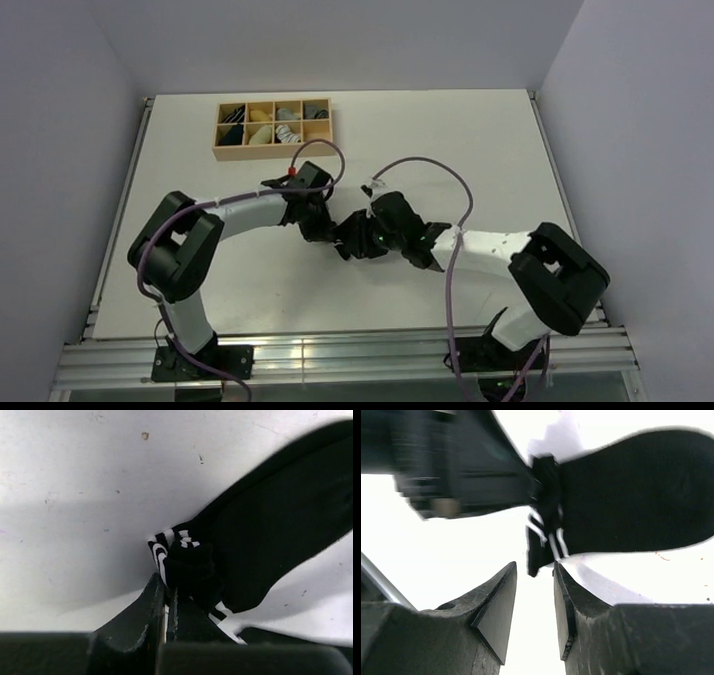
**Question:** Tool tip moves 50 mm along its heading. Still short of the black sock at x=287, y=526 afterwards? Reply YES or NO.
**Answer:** NO

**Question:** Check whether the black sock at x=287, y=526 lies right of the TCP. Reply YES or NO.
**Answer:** YES

